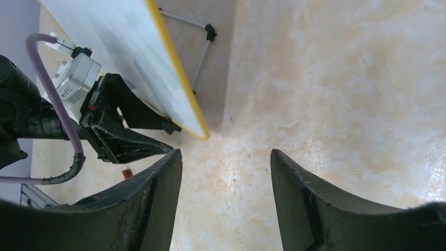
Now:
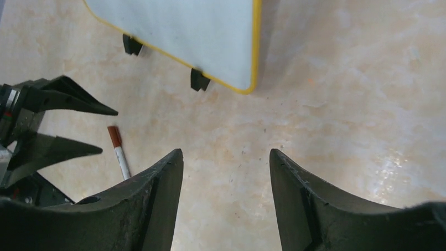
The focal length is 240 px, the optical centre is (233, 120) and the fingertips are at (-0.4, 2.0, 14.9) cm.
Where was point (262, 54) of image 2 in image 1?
[234, 85]
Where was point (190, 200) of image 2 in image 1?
[198, 230]
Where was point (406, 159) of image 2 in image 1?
[384, 167]
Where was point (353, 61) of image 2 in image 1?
[315, 78]
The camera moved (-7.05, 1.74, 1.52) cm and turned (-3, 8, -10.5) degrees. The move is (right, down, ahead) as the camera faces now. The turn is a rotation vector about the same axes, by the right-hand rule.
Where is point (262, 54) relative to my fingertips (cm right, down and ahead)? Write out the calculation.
Same point in image 1: (234, 85)
Lens distortion: small
Corrected for the turn = (234, 85) rotated by (3, -8, 10.5) degrees = (208, 69)
Parallax in x = 208 − 262 = -54 px
Pixels from centre = 208 − 233 = -25 px
Depth = (focal length × move right − pixels from centre × move ahead) / parallax = (240 × (-7.05) − (-25) × 1.52) / (-54) = (-1692 − (-38)) / (-54) = -1654 / (-54) = 30.6 cm
Right of the camera = (x − centre x) × depth / focal length = (262 − 233) × 30.6 / 240 = 3.7 cm
Down from the camera = (y − centre y) × depth / focal length = (54 − 120) × 30.6 / 240 = -8.4 cm
Offset = (right, down, depth) − fingertips = (3.7, -8.4, 30.6) − (-0.4, 2.0, 14.9) = (4.1, -10.4, 15.7) cm
Is that point where the fingertips would close? no
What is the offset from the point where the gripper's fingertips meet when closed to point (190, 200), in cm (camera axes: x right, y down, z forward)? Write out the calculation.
Same point in image 1: (198, 230)
Lens distortion: small
Corrected for the turn = (198, 230) rotated by (3, -8, 10.5) degrees = (145, 208)
Parallax in x = 145 − 190 = -45 px
Pixels from centre = 145 − 233 = -88 px
Depth = (focal length × move right − pixels from centre × move ahead) / parallax = (240 × (-7.05) − (-88) × 1.52) / (-45) = (-1692 − (-133.76)) / (-45) = -1558.24 / (-45) = 34.6 cm
Right of the camera = (x − centre x) × depth / focal length = (190 − 233) × 34.6 / 240 = -6.2 cm
Down from the camera = (y − centre y) × depth / focal length = (200 − 120) × 34.6 / 240 = 11.5 cm
Offset = (right, down, depth) − fingertips = (-6.2, 11.5, 34.6) − (-0.4, 2.0, 14.9) = (-5.8, 9.5, 19.7) cm
Is that point where the fingertips would close? no
